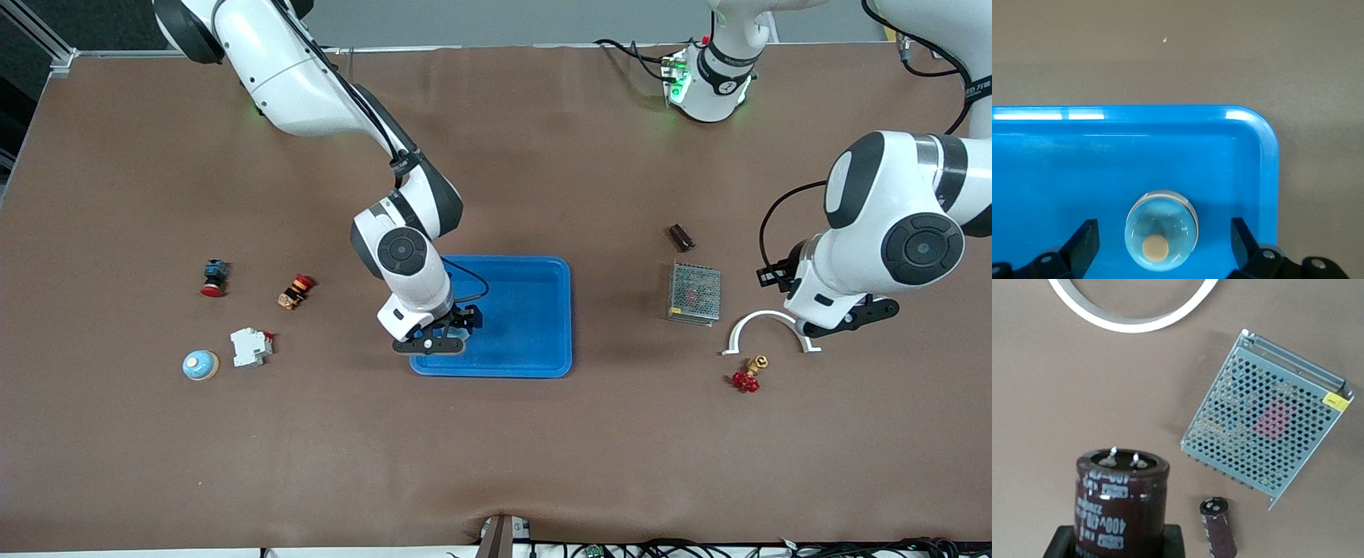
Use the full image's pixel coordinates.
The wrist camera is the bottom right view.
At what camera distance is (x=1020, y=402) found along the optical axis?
17.45 inches

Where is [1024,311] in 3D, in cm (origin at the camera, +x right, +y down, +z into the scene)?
(-15.0, -10.5, 39.8)

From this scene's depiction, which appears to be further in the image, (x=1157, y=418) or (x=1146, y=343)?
(x=1157, y=418)

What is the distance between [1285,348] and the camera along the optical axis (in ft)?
1.214

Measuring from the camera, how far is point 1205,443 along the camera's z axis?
1.257 ft

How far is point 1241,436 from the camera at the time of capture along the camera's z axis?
37.4 centimetres

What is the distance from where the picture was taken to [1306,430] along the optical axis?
1.184 feet

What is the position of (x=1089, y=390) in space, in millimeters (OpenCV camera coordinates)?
(-90, -28, 422)

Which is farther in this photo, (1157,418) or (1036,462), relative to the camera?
(1036,462)

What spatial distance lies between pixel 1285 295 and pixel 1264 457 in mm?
138

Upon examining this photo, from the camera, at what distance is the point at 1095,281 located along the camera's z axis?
37.4 centimetres

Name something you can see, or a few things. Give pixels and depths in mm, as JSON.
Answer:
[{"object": "capacitor", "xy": [1120, 525], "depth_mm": 127}]

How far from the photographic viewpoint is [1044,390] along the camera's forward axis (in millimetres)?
431

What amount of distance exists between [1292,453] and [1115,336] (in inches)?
7.51

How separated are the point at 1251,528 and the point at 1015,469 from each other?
0.274 metres

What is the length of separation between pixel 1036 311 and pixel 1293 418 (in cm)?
25.7

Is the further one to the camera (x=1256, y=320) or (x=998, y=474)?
(x=998, y=474)

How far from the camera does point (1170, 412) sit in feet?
1.368
